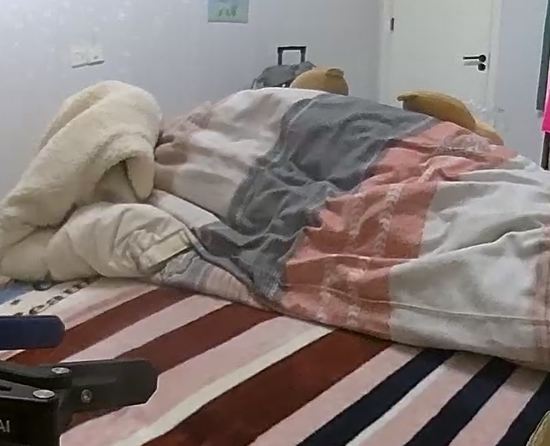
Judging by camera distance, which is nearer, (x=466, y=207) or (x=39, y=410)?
(x=39, y=410)

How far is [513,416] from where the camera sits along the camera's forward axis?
375 mm

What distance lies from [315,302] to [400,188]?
174mm

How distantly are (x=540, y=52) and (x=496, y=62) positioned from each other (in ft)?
1.012

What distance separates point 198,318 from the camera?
1.964ft

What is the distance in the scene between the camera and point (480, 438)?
0.352m

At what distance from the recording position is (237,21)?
2.597m

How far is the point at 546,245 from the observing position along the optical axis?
1.463 ft

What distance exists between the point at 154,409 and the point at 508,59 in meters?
2.997

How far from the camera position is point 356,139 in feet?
2.396

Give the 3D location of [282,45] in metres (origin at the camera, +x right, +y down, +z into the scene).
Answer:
(-0.011, -1.093, 2.806)

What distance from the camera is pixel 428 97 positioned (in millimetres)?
780

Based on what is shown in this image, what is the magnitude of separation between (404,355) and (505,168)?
0.366 metres

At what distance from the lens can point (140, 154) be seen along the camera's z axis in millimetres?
772

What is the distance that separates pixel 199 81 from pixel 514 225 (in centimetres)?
229.0

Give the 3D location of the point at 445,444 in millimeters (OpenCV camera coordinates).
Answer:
(141, 186, 351)

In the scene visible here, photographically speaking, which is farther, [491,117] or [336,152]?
[491,117]

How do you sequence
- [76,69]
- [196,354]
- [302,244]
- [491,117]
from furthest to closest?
[491,117] → [76,69] → [302,244] → [196,354]

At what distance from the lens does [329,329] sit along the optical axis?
557 millimetres

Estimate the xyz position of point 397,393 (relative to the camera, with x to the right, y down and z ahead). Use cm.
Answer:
(11.7, 16.5, 42.8)

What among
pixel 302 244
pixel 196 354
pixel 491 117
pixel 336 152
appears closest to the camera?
pixel 196 354

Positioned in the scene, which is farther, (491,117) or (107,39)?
(491,117)

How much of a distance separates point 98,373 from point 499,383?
0.411 meters
